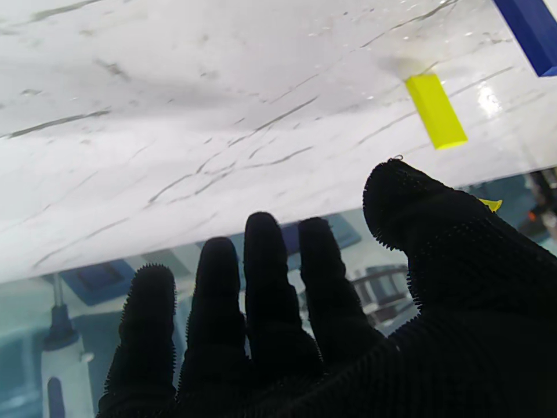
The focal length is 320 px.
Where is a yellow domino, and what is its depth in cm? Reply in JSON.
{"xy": [429, 96], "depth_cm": 16.9}
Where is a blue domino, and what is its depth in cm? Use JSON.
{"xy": [550, 53], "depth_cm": 11.8}
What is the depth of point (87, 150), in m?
0.148
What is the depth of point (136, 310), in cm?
11.8
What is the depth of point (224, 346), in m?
0.106
